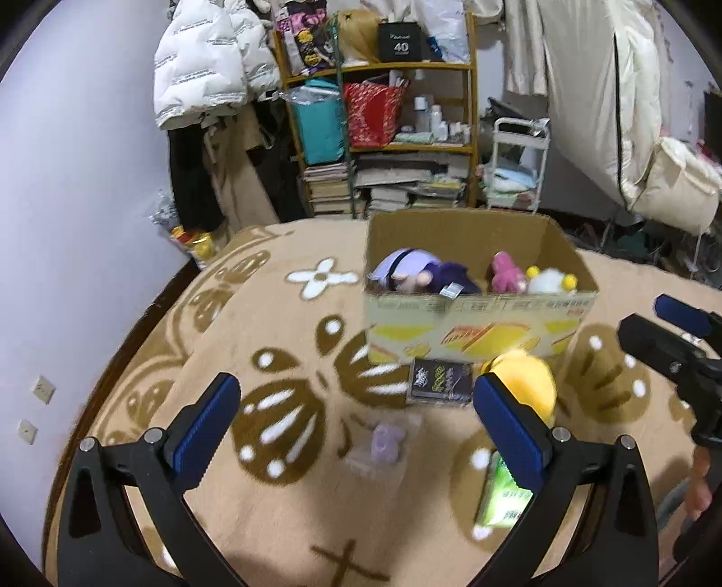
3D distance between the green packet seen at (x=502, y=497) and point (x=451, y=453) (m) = 0.07
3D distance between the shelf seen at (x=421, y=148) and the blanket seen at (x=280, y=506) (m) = 1.06
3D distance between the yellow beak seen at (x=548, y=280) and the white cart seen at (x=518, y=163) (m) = 0.97
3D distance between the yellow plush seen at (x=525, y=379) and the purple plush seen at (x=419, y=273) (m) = 0.15
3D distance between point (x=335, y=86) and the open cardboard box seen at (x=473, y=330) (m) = 0.94
